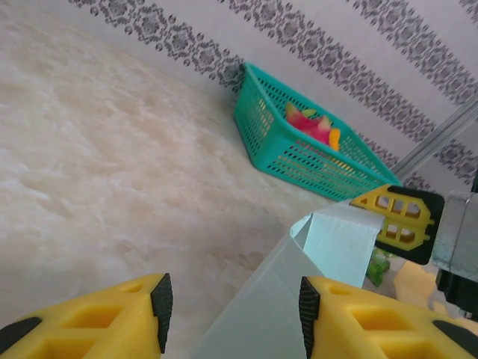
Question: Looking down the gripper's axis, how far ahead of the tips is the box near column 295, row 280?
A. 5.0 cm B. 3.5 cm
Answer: B. 3.5 cm

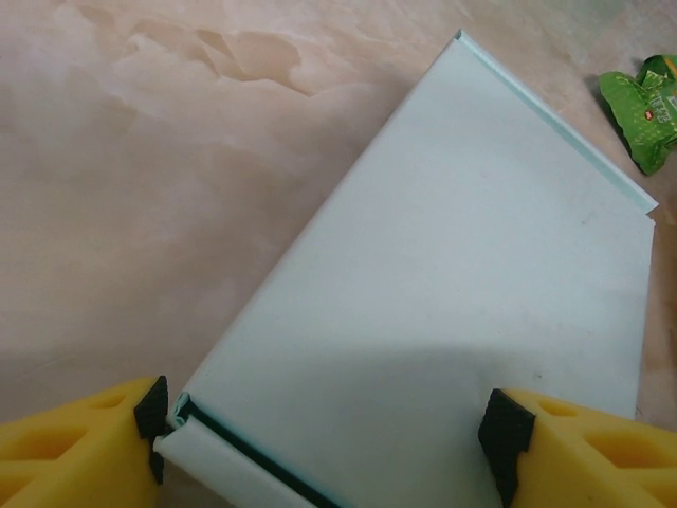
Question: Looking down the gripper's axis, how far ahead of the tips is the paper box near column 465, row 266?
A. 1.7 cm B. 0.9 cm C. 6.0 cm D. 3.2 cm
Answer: D. 3.2 cm

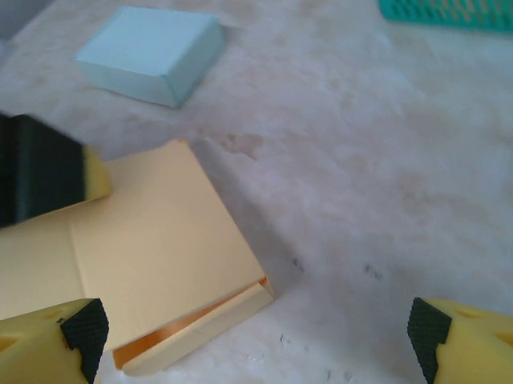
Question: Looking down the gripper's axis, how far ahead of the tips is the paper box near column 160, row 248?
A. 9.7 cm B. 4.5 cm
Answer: A. 9.7 cm

